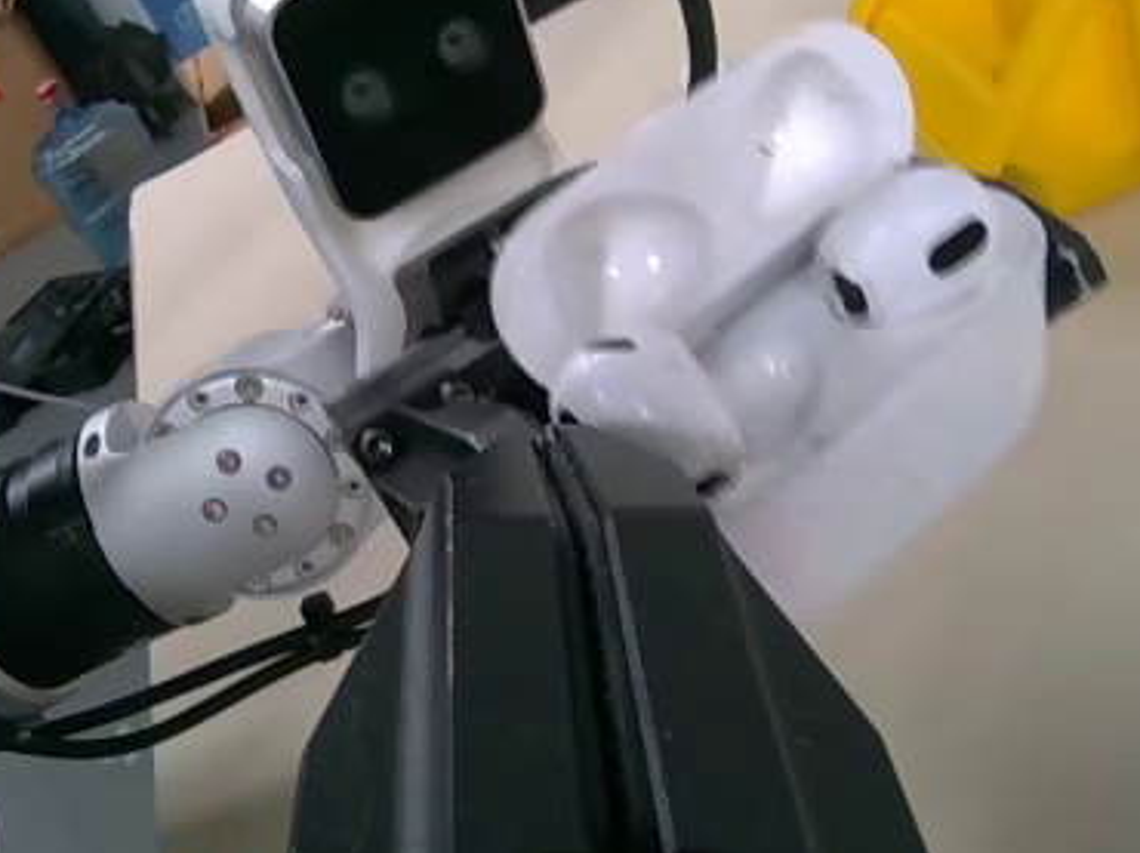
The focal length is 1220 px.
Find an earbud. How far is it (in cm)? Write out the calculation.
Location: (907, 254)
Opposite edges: (823, 270), (995, 221)
Apparent size = sqrt((995 - 823)**2 + (270 - 221)**2) = 179 px
Actual size ~ 1.7 cm
Depth = focal length * actual size / apparent size = 1220 * 1.7 / 179 = 11.6 cm
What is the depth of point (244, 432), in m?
0.274
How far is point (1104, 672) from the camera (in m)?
0.245
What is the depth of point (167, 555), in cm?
27.9
